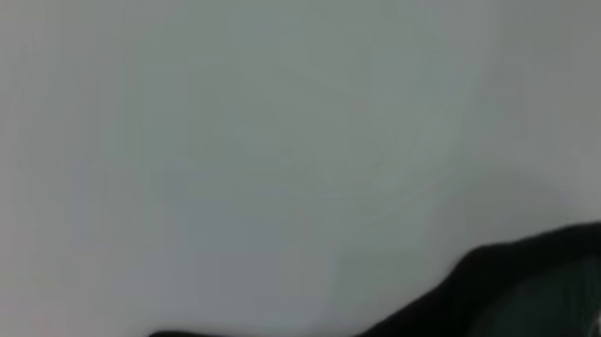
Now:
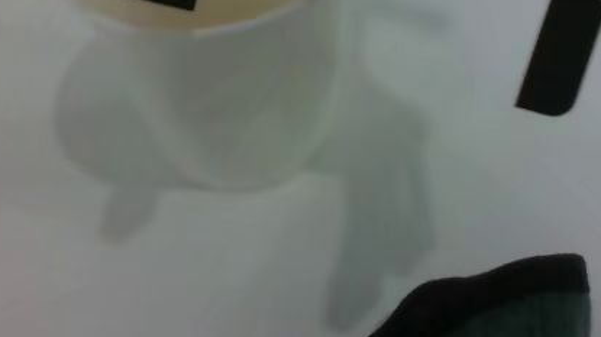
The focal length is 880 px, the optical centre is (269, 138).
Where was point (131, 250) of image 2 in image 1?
out of view
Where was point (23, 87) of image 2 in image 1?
out of view
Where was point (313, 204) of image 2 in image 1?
out of view
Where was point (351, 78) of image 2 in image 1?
out of view
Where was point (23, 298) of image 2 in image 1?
out of view
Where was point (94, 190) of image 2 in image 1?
out of view
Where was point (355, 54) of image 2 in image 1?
out of view
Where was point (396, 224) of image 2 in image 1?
out of view
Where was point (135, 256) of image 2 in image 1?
out of view
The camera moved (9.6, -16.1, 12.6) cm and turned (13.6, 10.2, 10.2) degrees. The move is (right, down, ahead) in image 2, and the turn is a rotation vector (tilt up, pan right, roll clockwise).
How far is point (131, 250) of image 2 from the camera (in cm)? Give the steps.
In image 1: out of view, so can't triangulate
Depth ≈ 24.3 cm
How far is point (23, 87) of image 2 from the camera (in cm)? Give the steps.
In image 1: out of view, so can't triangulate
Depth ≈ 27.7 cm
